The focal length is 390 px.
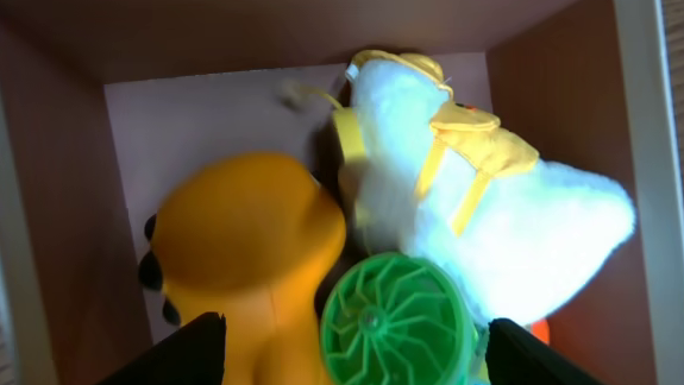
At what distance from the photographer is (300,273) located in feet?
0.426

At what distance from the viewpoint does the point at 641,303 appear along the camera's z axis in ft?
0.460

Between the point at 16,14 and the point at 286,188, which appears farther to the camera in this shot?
the point at 286,188

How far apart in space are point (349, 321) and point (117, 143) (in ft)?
0.411

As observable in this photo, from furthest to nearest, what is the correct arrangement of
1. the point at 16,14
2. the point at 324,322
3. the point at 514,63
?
the point at 514,63 > the point at 324,322 > the point at 16,14

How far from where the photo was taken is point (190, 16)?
4.58 inches

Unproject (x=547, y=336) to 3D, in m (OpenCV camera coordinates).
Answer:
(0.103, 0.072, 0.187)

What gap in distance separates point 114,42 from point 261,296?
0.093 metres

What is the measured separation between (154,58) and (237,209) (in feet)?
0.226

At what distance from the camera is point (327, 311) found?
0.130 m

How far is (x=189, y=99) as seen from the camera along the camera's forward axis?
17.6 cm

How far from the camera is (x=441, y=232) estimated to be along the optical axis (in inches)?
5.37

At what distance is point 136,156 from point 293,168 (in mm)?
79

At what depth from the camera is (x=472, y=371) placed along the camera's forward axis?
131mm

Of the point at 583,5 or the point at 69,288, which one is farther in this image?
the point at 583,5

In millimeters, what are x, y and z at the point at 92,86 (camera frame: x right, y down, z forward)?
(-97, -41, 153)

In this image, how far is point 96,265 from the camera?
0.128 m

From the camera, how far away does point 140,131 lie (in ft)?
0.562

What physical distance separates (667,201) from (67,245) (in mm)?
191

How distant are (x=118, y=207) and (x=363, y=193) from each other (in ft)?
0.327

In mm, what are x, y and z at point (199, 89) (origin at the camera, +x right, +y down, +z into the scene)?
(-64, -46, 177)

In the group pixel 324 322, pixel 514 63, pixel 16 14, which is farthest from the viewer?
pixel 514 63
